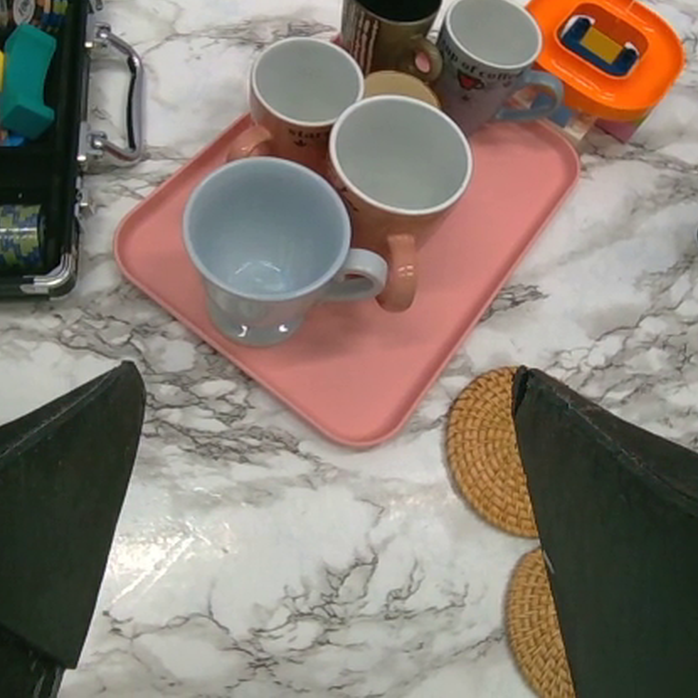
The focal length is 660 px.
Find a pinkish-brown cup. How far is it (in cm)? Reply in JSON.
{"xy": [401, 169], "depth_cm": 39.9}
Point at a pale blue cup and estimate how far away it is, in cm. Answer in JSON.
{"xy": [490, 41], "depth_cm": 46.3}
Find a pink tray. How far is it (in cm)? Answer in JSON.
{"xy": [359, 365], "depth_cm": 42.0}
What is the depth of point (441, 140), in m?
0.386
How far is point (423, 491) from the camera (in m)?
0.396
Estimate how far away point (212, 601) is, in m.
0.352
